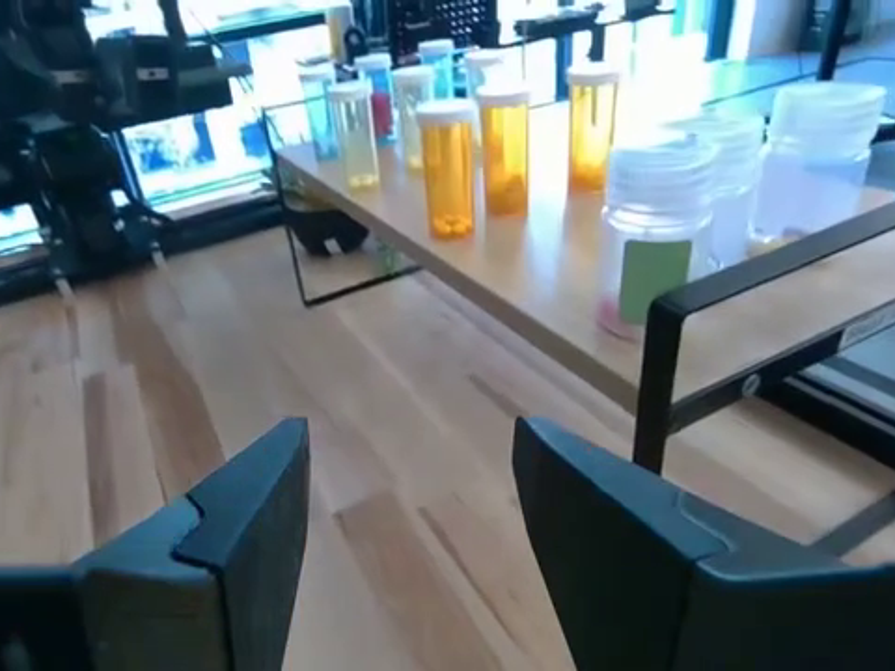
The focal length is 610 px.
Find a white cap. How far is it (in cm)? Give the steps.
Position in the image: (437, 112)
Edges: (416, 115), (474, 108)
Size in the image = sqrt((474 - 416)^2 + (115 - 108)^2) = 58 px
Actual size: about 2.6 cm
Distance = focal length * actual size / size in the image = 610 * 2.6 / 58 = 27.3 cm
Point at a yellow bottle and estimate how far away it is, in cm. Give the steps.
Position in the image: (504, 101)
Edges: (502, 84), (502, 215)
Size in the image = 215 - 84 = 131 px
Actual size: about 6.4 cm
Distance = focal length * actual size / size in the image = 610 * 6.4 / 131 = 29.8 cm
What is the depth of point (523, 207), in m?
0.31
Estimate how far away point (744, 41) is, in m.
4.32
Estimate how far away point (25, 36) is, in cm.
49.0
